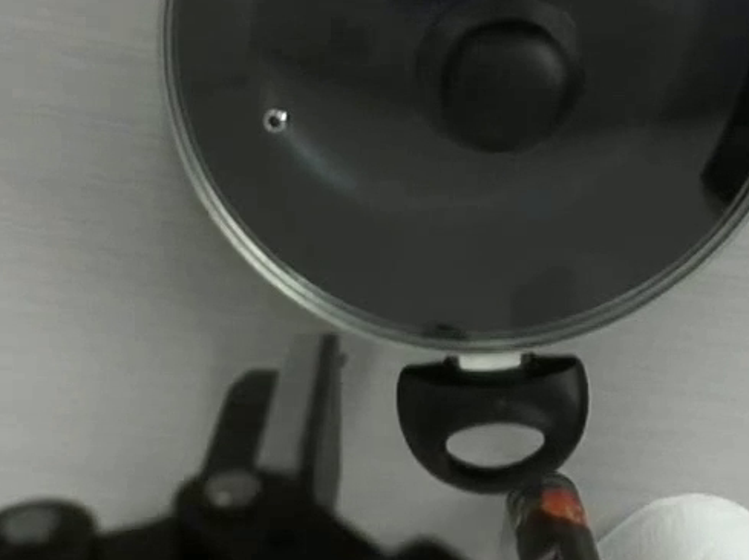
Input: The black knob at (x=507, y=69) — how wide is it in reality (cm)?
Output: 4.9 cm
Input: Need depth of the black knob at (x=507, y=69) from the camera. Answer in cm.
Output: 39.8 cm
